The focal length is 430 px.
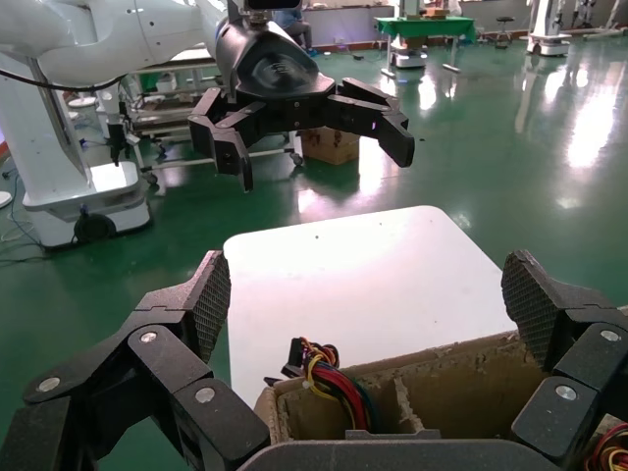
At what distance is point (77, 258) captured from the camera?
7.261 ft

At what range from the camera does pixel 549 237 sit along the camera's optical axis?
81.25 inches

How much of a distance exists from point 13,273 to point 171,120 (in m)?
1.374

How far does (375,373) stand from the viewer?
365 mm

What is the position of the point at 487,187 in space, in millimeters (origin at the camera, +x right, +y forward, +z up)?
(1046, 2534, 287)

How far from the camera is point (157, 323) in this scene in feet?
0.356

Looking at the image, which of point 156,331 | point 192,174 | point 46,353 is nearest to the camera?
point 156,331

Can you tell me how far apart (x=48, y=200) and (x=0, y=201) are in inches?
37.33

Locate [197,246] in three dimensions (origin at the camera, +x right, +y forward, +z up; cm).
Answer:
(-59.8, 224.1, -5.9)

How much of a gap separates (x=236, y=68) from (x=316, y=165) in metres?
2.694

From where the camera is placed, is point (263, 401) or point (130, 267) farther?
point (130, 267)

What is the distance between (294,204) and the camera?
2.544 metres

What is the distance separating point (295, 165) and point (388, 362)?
2.727 m

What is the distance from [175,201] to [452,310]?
2.214m

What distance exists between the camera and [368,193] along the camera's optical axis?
2588mm

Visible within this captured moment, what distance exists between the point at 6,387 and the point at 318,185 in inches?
72.46

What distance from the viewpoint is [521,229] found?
2148mm

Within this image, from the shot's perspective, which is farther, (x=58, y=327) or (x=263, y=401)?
(x=58, y=327)

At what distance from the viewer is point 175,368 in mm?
90

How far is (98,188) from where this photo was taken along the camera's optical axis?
2244 millimetres

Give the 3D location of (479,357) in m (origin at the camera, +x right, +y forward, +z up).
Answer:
(0.151, 0.381, -0.112)

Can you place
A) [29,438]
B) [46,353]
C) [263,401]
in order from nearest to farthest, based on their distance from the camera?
1. [29,438]
2. [263,401]
3. [46,353]

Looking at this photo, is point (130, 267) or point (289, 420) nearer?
point (289, 420)
